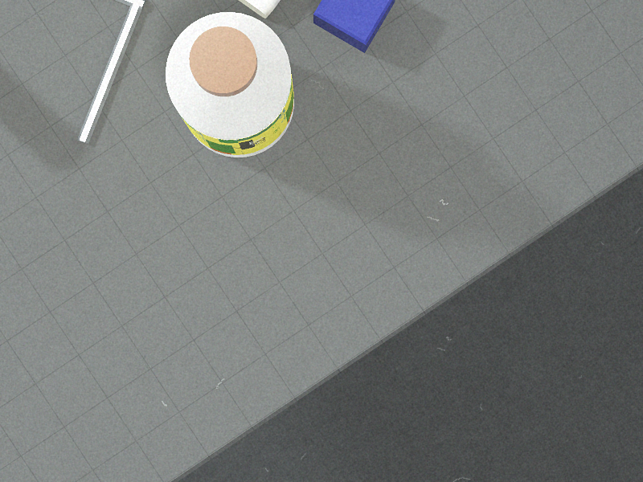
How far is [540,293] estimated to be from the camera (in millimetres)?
1711

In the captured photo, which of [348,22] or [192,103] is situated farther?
[348,22]

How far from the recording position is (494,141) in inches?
39.03

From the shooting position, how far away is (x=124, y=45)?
0.989m

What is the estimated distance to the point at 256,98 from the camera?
86.6cm

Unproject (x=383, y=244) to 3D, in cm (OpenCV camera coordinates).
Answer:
(3.3, 0.2, 98.9)

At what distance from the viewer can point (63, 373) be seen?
0.986 metres

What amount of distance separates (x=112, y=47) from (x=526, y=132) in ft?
0.728

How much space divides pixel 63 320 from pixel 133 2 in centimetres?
17.0

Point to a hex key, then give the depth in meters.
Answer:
(111, 68), 0.988 meters

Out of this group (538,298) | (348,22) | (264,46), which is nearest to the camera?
(264,46)

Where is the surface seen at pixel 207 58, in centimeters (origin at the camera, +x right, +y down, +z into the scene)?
(-5.0, -8.1, 83.8)

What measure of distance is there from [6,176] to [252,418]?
0.595 ft

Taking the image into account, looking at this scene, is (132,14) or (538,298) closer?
(132,14)

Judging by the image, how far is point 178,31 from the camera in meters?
0.994

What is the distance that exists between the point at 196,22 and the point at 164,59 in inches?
4.44

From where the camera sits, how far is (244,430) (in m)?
0.984

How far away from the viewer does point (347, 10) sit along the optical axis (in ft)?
3.160
